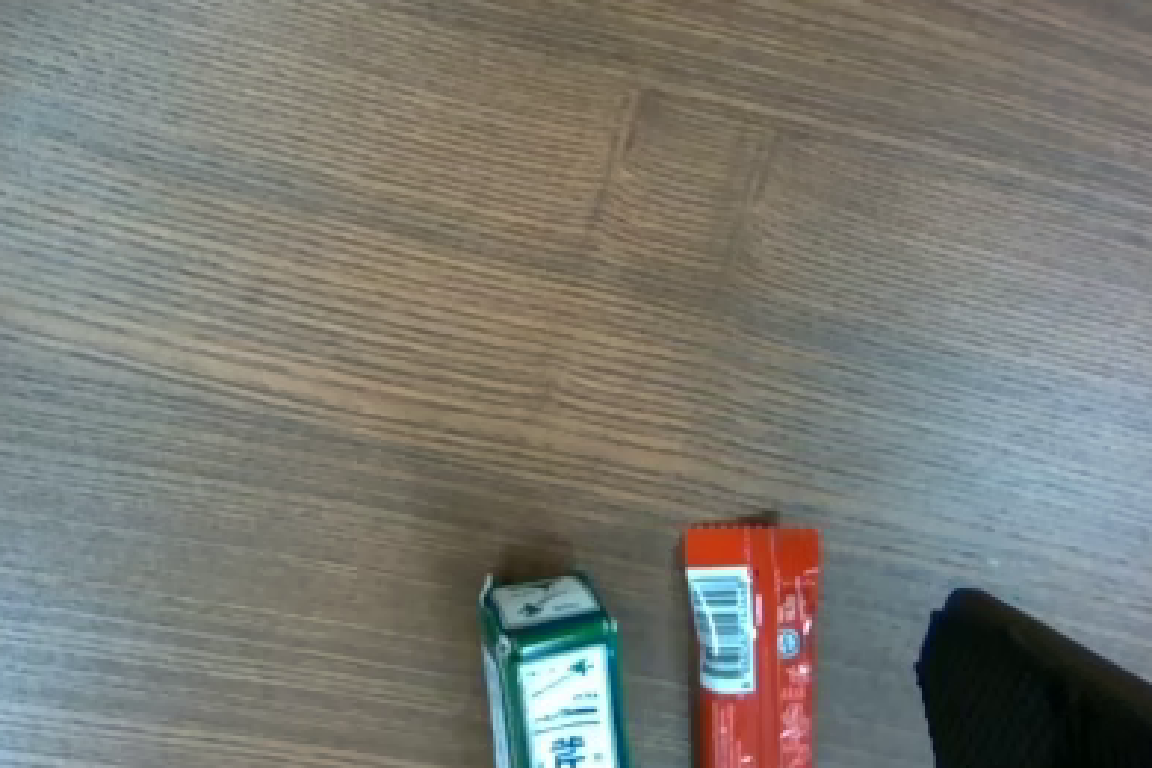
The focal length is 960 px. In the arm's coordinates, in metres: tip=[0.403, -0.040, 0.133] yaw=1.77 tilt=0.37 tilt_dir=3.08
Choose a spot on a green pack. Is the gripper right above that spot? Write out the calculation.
Green pack: pixel (547, 627)
Going straight down, the gripper lands at: (392, 386)
Error right in the picture: about 0.035 m
Error up in the picture: about -0.053 m
Picture right, in the arm's axes = (cos(yaw), sin(yaw)) = (cos(1.77), sin(1.77)) = (-0.198, 0.980)
Picture up, in the arm's axes = (-sin(yaw), cos(yaw)) = (-0.980, -0.198)
Move = error right * picture right + error up * picture up = 0.035 * (-0.198, 0.980) + (-0.053) * (-0.980, -0.198) = (0.045, 0.045) m
Target = tip + move = (0.403, -0.040) + (0.045, 0.045) = (0.448, 0.005) m
Length of the move = sqrt(0.045^2 + 0.045^2) = 0.064 m
Lined up (within 0.02 m)? 0.064 >= 0.02, so no
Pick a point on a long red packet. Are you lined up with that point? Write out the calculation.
Long red packet: pixel (751, 565)
Going straight down, the gripper lands at: (392, 386)
Error right in the picture: about 0.093 m
Error up in the picture: about -0.046 m
Picture right, in the arm's axes = (cos(yaw), sin(yaw)) = (cos(1.77), sin(1.77)) = (-0.198, 0.980)
Picture up, in the arm's axes = (-sin(yaw), cos(yaw)) = (-0.980, -0.198)
Move = error right * picture right + error up * picture up = 0.093 * (-0.198, 0.980) + (-0.046) * (-0.980, -0.198) = (0.027, 0.100) m
Target = tip + move = (0.403, -0.040) + (0.027, 0.100) = (0.430, 0.060) m
Length of the move = sqrt(0.027^2 + 0.100^2) = 0.104 m
Lined up (within 0.02 m)? 0.104 >= 0.02, so no
